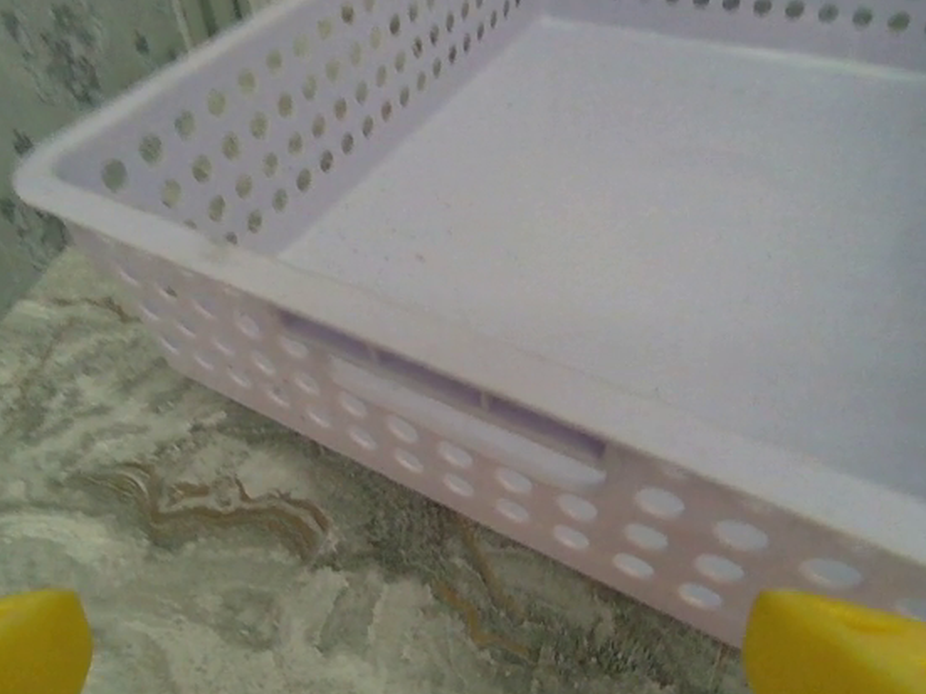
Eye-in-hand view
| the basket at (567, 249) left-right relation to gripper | right |
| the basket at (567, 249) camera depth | 24.9cm |
